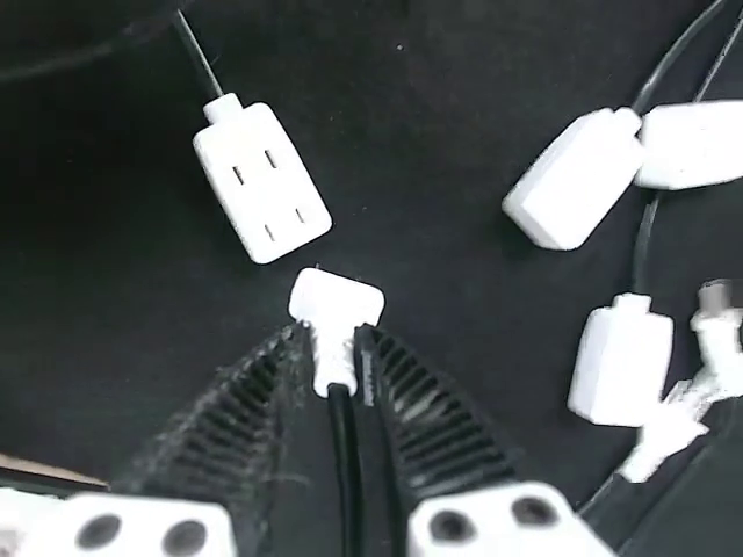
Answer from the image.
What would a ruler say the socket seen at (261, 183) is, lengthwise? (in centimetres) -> That's around 5.4 centimetres.
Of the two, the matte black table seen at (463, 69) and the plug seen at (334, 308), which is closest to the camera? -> It looks like the plug is nearer.
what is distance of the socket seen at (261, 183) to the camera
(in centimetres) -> Around 17.2 centimetres.
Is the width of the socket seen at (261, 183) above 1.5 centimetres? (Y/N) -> Y.
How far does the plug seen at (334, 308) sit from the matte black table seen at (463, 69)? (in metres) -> I get 0.114 metres.
